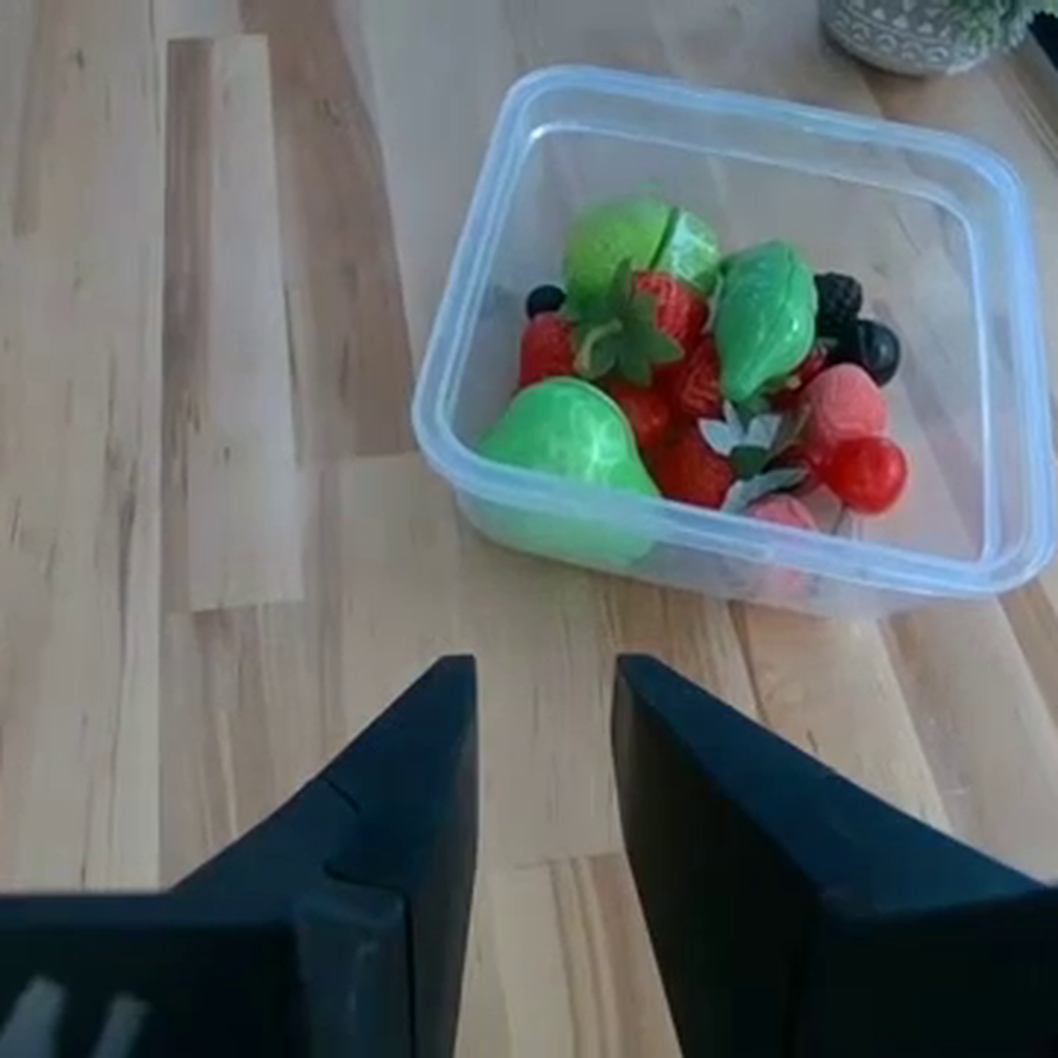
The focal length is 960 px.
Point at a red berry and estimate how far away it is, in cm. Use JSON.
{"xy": [865, 465], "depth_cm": 30.4}
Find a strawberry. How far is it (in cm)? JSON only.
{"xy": [551, 333], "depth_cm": 31.8}
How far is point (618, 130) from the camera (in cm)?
33.5
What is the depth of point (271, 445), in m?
0.314
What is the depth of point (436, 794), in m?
0.071
